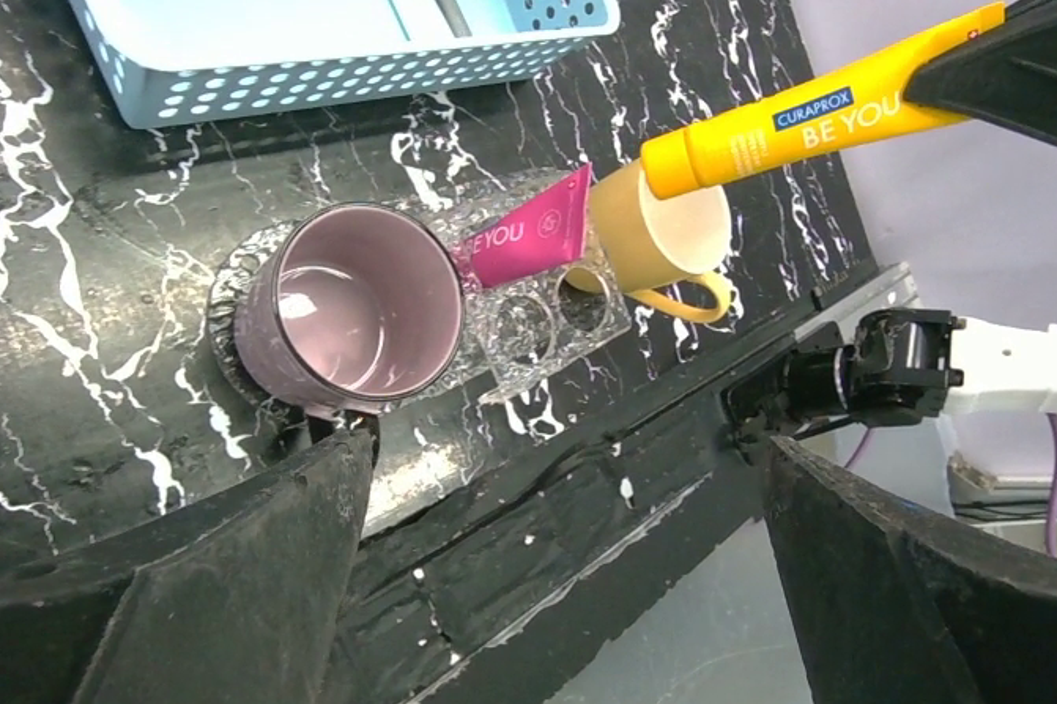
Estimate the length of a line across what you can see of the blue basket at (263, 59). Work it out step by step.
True size ≈ 26.1 cm
Edge pixels: (93, 55), (564, 55)
Apparent size = 564 - 93 = 471 px
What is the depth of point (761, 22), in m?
0.698
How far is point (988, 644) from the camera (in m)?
0.068
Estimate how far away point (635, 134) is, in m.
0.553
